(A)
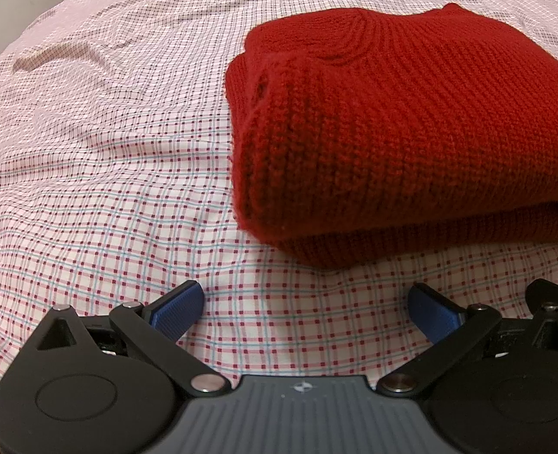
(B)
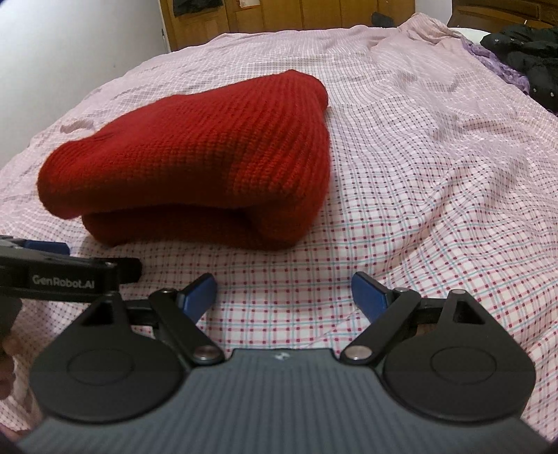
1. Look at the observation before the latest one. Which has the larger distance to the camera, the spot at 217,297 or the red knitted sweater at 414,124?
The spot at 217,297.
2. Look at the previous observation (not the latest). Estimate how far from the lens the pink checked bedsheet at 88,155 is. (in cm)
~22 cm.
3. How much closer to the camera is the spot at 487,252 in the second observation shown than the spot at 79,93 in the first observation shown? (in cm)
17 cm.
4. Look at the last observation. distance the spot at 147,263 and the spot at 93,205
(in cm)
~6 cm.
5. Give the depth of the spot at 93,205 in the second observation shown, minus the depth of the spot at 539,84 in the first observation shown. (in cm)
3 cm.
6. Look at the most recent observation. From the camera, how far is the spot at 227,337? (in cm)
~13 cm.
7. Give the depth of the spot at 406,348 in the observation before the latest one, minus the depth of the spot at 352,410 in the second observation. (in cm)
9 cm.
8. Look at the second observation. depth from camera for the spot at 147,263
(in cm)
~17 cm.
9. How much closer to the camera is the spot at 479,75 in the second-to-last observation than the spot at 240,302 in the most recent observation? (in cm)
4 cm.
